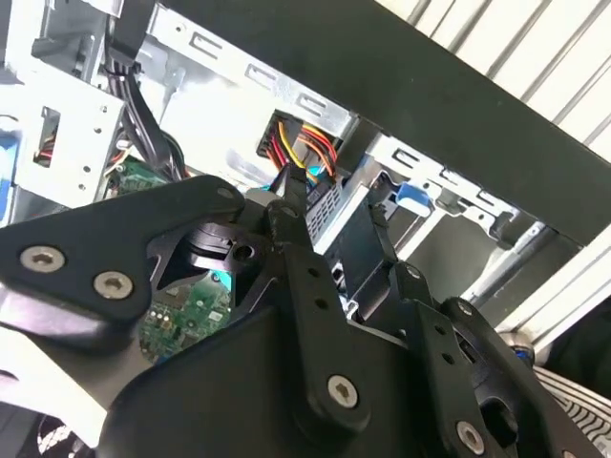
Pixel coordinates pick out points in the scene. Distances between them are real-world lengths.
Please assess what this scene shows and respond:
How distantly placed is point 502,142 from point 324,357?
0.428ft

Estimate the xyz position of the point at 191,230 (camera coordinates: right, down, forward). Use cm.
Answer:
(-2.8, 0.1, 9.5)

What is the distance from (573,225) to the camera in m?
0.176

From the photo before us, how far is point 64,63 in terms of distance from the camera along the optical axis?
0.162 m

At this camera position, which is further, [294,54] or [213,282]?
[213,282]

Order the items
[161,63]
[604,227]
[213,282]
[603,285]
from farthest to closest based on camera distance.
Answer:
[603,285], [213,282], [161,63], [604,227]

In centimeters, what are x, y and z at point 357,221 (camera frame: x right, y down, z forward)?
(2.2, -0.2, 15.3)

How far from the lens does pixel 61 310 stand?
5.9 cm

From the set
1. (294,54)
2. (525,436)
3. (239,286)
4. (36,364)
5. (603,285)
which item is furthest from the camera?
(603,285)

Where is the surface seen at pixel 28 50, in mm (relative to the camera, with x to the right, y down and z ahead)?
(-105, -68, 143)

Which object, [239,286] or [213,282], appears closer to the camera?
[239,286]

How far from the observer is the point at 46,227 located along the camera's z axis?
7.0 centimetres

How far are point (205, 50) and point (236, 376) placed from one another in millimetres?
120

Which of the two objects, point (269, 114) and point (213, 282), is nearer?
point (269, 114)

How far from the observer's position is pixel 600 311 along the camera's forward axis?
2.362ft

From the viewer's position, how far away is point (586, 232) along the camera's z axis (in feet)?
0.585

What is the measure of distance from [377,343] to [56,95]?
6.12 inches

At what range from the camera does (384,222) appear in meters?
0.148

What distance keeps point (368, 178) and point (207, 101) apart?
179mm

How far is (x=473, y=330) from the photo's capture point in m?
0.108

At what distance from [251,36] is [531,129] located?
11.6 centimetres

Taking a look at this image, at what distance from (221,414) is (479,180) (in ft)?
0.480

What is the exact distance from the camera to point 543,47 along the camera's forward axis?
0.991 feet
